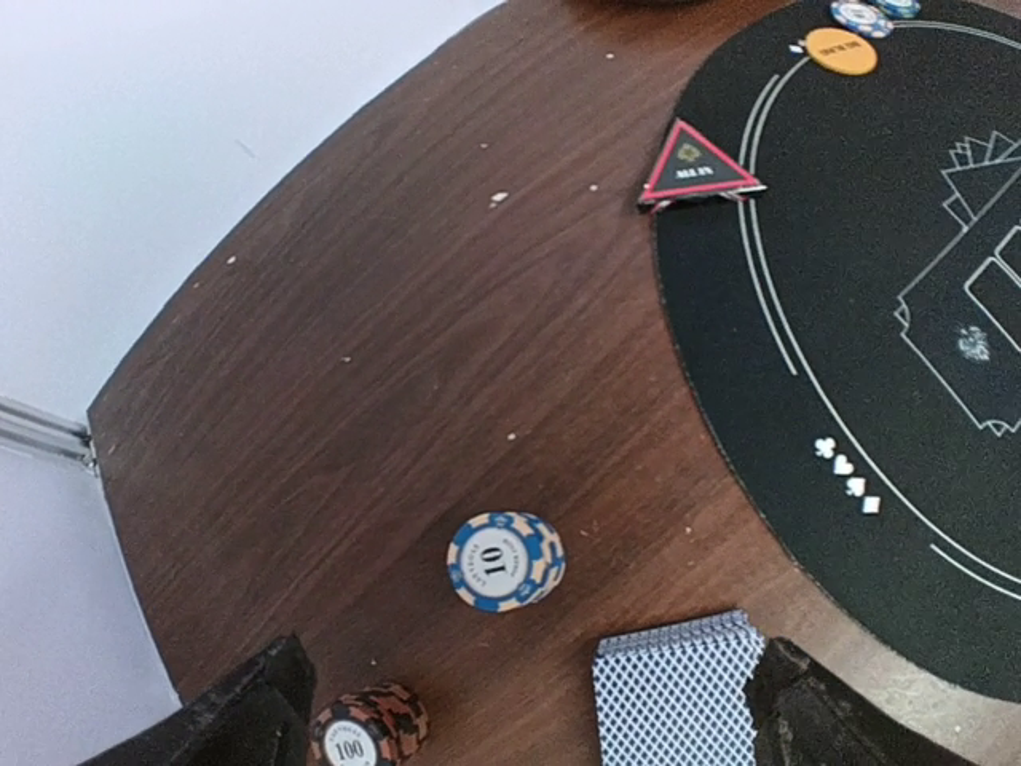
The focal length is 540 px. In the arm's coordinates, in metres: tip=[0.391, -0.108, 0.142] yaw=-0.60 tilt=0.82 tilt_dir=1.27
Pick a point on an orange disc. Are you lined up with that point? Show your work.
Orange disc: at (841, 51)
Spot straight below the gripper: (621, 628)
Gap right in the image ~ 0.175 m
Gap up in the image ~ 0.321 m
Image right, in the arm's axes = (cos(yaw), sin(yaw)) = (cos(-0.60), sin(-0.60)) = (0.825, -0.565)
Image up, in the arm's axes = (-sin(yaw), cos(yaw)) = (0.565, 0.825)
Move = gap right * image right + gap up * image up = 0.175 * (0.825, -0.565) + 0.321 * (0.565, 0.825) = (0.326, 0.166) m
Target = tip + move = (0.391, -0.108) + (0.326, 0.166) = (0.717, 0.058) m
Distance to move = sqrt(0.326**2 + 0.166**2) = 0.366 m
Lined up (within 0.02 m)? 0.366 >= 0.02, so no
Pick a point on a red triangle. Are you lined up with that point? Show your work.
Red triangle: at (710, 176)
Spot straight below the gripper: (621, 628)
Gap right in the image ~ 0.061 m
Gap up in the image ~ 0.210 m
Image right, in the arm's axes = (cos(yaw), sin(yaw)) = (cos(-0.60), sin(-0.60)) = (0.825, -0.565)
Image up, in the arm's axes = (-sin(yaw), cos(yaw)) = (0.565, 0.825)
Move = gap right * image right + gap up * image up = 0.061 * (0.825, -0.565) + 0.210 * (0.565, 0.825) = (0.169, 0.139) m
Target = tip + move = (0.391, -0.108) + (0.169, 0.139) = (0.560, 0.031) m
Distance to move = sqrt(0.169**2 + 0.139**2) = 0.219 m
Lined up (within 0.02 m)? 0.219 >= 0.02, so no
